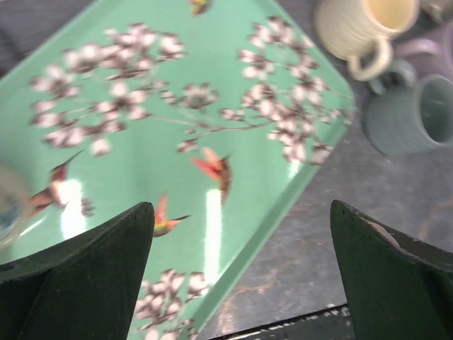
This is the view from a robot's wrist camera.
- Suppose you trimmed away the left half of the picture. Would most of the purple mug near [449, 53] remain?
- Yes.
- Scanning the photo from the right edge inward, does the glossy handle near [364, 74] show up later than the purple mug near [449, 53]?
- Yes.
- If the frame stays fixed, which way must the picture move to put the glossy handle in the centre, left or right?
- Left.
